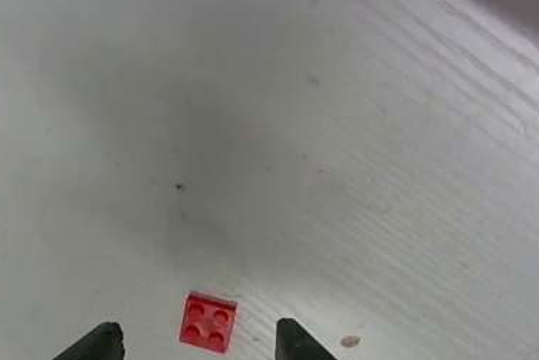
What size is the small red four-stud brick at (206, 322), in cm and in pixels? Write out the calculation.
Physical size ≈ 1.6 cm
Edges: (183, 317), (232, 329)
Apparent size = √((232 - 183)² + (329 - 317)²) = 50 px
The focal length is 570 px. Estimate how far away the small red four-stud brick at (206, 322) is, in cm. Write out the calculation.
Depth = focal length · physical size / apparent size = 570 · 1.6 / 50 = 18.2 cm
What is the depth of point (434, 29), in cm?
14.3
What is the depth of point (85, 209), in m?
0.179
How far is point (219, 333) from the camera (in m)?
0.184
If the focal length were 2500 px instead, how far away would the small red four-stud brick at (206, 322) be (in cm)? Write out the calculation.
Depth = focal length · physical size / apparent size = 2500 · 1.6 / 50 = 80.0 cm
